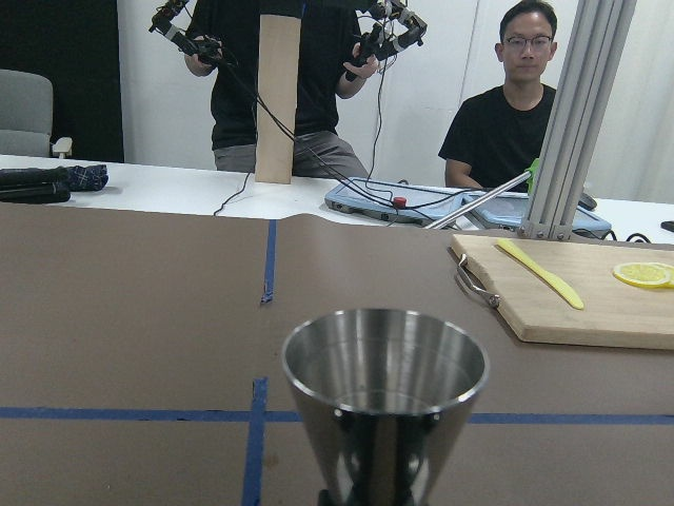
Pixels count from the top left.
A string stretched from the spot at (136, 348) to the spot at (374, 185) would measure 91.8 cm.
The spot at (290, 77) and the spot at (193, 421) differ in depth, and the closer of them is the spot at (193, 421).
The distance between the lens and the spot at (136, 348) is 37.9 cm.
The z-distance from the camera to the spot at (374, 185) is 122.7 cm.
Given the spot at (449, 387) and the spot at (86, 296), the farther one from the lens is the spot at (86, 296).
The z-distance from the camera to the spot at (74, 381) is 33.8 cm.
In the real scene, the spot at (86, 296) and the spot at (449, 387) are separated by 37.7 cm, point to point.
